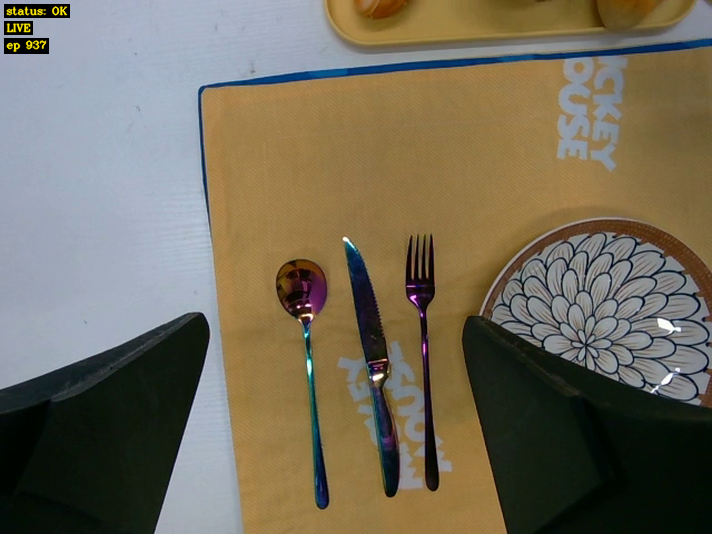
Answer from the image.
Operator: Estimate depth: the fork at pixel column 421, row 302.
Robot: As far as I can tell, the fork at pixel column 421, row 302 is 0.356m from the camera.
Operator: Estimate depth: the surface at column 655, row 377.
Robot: From the lens, the surface at column 655, row 377 is about 0.357m away.
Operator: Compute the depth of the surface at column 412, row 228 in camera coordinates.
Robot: Looking through the camera, the surface at column 412, row 228 is about 0.354m away.
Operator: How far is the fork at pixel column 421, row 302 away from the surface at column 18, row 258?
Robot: Going straight from the fork at pixel column 421, row 302 to the surface at column 18, row 258 covers 0.325m.
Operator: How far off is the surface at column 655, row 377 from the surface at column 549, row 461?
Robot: The distance of the surface at column 549, row 461 from the surface at column 655, row 377 is about 0.348m.
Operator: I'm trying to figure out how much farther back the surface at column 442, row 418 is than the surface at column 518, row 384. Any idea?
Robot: From the camera, the surface at column 442, row 418 is more distant than the surface at column 518, row 384 by 0.258m.
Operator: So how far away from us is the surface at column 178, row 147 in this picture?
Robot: The camera is separated from the surface at column 178, row 147 by 0.345m.
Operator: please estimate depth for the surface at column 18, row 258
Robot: As far as I can tell, the surface at column 18, row 258 is 0.343m from the camera.
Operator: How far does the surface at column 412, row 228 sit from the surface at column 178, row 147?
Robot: The vector from the surface at column 178, row 147 to the surface at column 412, row 228 has a length of 0.198m.
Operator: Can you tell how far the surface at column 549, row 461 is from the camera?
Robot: The surface at column 549, row 461 has a depth from the camera of 0.087m.
